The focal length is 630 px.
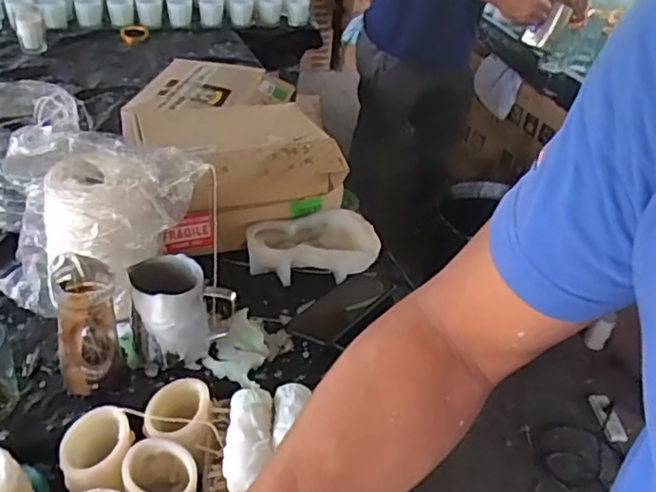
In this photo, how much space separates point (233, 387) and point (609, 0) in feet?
6.090

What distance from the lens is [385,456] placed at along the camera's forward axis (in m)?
0.394

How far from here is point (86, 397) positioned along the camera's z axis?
2.205 feet

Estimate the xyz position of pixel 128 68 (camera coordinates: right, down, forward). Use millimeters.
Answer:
(-431, -383, 1345)

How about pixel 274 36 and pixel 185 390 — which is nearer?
pixel 185 390

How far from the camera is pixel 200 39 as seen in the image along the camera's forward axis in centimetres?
152.8

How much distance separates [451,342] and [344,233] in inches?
21.01

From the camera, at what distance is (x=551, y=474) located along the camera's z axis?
1.498 m

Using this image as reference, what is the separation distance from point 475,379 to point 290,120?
0.689m

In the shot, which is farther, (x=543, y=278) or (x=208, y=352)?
(x=208, y=352)

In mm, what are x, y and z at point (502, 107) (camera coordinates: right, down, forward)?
(567, -448, 2050)

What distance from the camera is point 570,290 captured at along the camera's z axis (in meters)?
0.328

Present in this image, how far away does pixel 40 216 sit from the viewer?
679 mm

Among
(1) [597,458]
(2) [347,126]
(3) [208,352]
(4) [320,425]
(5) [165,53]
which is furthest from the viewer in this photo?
(2) [347,126]

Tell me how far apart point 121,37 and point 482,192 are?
3.620ft

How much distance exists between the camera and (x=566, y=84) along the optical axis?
5.848 ft

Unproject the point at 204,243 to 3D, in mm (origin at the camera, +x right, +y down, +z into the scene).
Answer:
(-173, -3, 874)

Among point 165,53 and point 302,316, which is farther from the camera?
point 165,53

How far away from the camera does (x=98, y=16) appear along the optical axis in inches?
58.34

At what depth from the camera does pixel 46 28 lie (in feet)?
4.499

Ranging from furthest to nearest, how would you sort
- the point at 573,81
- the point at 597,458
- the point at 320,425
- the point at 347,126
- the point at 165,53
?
1. the point at 347,126
2. the point at 573,81
3. the point at 597,458
4. the point at 165,53
5. the point at 320,425

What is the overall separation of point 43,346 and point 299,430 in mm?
454

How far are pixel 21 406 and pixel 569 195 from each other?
0.597 meters
